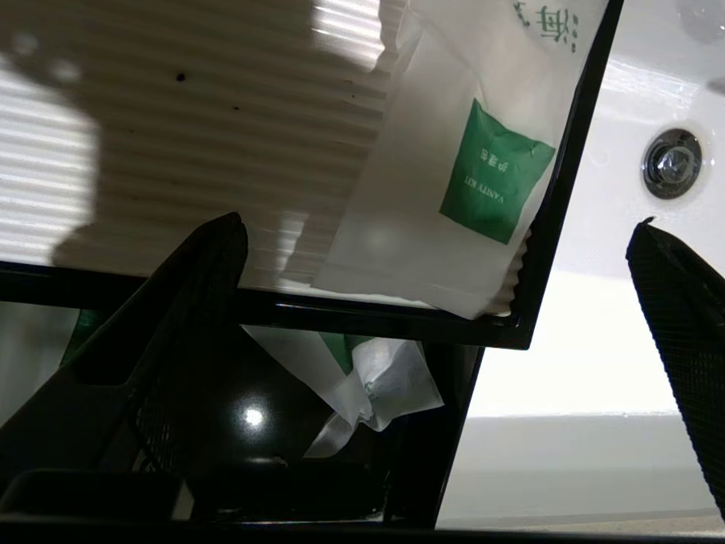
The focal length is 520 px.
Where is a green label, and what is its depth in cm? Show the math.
Location: (504, 160)
Edges: (463, 225), (512, 130)
Size in pixels = sqrt((512 - 463)^2 + (225 - 130)^2) = 107 px
True size ≈ 3.1 cm
Distance = focal length * true size / size in pixels = 520 * 3.1 / 107 = 15.1 cm
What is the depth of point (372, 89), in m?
0.140
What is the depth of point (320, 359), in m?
0.173
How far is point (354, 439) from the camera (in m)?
0.234
